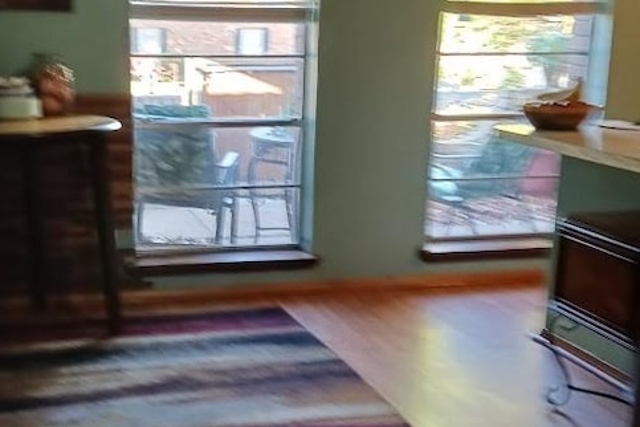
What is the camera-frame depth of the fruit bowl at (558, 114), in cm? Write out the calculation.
Edges: (522, 109), (593, 109)
Physical size across the line of sight: about 23.8 cm
Size in the image = 593 - 522 = 71 px
Focal length: about 920 px
Depth = focal length * physical size / size in the image = 920 * 23.8 / 71 = 308.4 cm
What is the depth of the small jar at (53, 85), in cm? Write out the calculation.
Edges: (50, 55), (50, 116)
Physical size across the line of sight: about 24.8 cm
Size in the image = 116 - 55 = 61 px
Depth = focal length * physical size / size in the image = 920 * 24.8 / 61 = 374.0 cm
